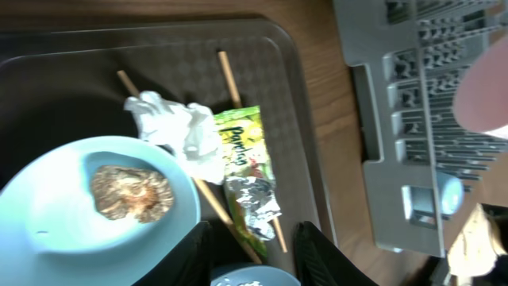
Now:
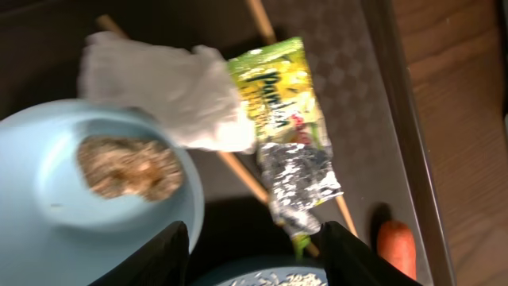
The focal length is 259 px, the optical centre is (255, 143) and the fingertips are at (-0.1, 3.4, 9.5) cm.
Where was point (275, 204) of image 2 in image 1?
[245, 219]
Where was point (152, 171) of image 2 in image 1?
[147, 197]
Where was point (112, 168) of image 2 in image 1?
[122, 193]
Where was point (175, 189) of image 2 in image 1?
[165, 212]
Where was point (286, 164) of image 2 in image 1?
[243, 192]
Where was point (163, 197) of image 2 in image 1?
[156, 219]
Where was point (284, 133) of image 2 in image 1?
[244, 170]
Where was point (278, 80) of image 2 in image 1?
[242, 132]
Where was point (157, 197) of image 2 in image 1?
[151, 219]
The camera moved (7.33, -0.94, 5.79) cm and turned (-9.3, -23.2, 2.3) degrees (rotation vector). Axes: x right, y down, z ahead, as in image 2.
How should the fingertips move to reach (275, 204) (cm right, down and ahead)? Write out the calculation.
Same point in image 1: (245, 219)
Lens distortion: small
Corrected for the turn = (245, 219) rotated by (9.3, 23.2, -2.3) degrees = (355, 176)
Parallax in x = 355 - 275 = 80 px
Pixels from centre = 355 - 255 = 100 px
Depth = (focal length * move right - pixels from centre * move ahead) / parallax = (259 * 7.33 - 100 * 5.79) / 80 = (1898.47 - 579) / 80 = 1319.47 / 80 = 16.5 cm
Right of the camera = (x - centre x) * depth / focal length = (275 - 255) * 16.5 / 259 = 1.3 cm
Down from the camera = (y - centre y) * depth / focal length = (204 - 143) * 16.5 / 259 = 3.9 cm
Offset = (right, down, depth) - fingertips = (1.3, 3.9, 16.5) - (-0.1, 3.4, 9.5) = (1.4, 0.5, 7.0) cm
Between the fingers? no
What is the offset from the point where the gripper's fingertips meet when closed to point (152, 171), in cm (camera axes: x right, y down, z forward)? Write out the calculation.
Same point in image 1: (147, 197)
Lens distortion: small
Corrected for the turn = (147, 197) rotated by (9.3, 23.2, -2.3) degrees = (260, 153)
Parallax in x = 260 - 152 = 108 px
Pixels from centre = 260 - 255 = 5 px
Depth = (focal length * move right - pixels from centre * move ahead) / parallax = (259 * 7.33 - 5 * 5.79) / 108 = (1898.47 - 28.95) / 108 = 1869.52 / 108 = 17.3 cm
Right of the camera = (x - centre x) * depth / focal length = (152 - 255) * 17.3 / 259 = -6.9 cm
Down from the camera = (y - centre y) * depth / focal length = (171 - 143) * 17.3 / 259 = 1.9 cm
Offset = (right, down, depth) - fingertips = (-6.9, 1.9, 17.3) - (-0.1, 3.4, 9.5) = (-6.8, -1.5, 7.8) cm
Between the fingers? no
